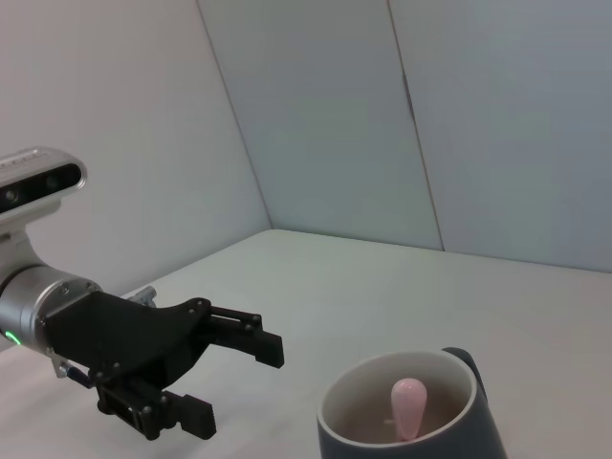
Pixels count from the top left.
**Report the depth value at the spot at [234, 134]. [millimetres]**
Approximately 906 millimetres.

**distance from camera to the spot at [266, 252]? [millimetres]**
Approximately 847 millimetres.

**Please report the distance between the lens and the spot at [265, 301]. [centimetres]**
Approximately 67.1 centimetres.

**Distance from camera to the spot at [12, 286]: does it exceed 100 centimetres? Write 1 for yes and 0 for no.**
0

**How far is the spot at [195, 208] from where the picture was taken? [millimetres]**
Approximately 885 millimetres.

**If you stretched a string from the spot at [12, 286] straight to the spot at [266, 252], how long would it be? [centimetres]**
Approximately 45.1 centimetres.

